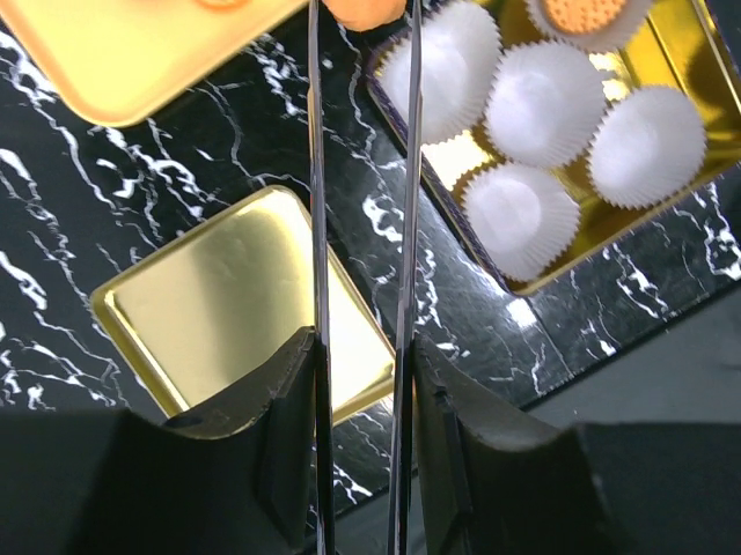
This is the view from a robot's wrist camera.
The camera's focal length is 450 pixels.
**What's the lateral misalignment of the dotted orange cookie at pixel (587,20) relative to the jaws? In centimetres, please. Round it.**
13 right

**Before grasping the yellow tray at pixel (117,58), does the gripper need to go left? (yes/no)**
yes

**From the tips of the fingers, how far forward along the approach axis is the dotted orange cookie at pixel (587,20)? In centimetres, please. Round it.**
21

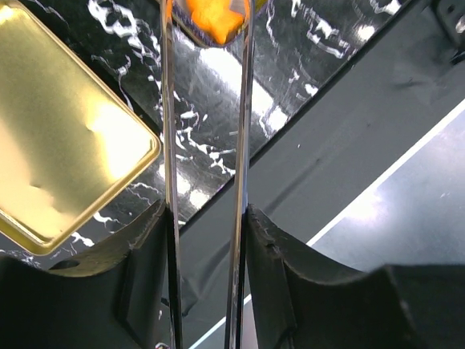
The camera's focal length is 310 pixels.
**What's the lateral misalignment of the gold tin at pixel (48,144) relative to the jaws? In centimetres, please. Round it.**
15 left

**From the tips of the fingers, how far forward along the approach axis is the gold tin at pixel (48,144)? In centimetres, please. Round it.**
12

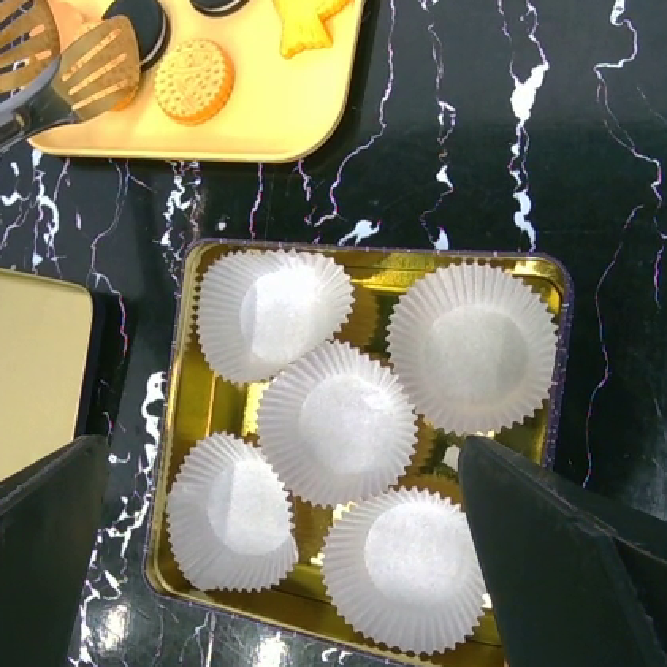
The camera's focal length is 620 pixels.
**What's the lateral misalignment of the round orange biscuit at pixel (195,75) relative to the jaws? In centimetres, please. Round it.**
5 left

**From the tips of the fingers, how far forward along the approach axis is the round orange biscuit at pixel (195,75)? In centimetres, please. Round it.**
27

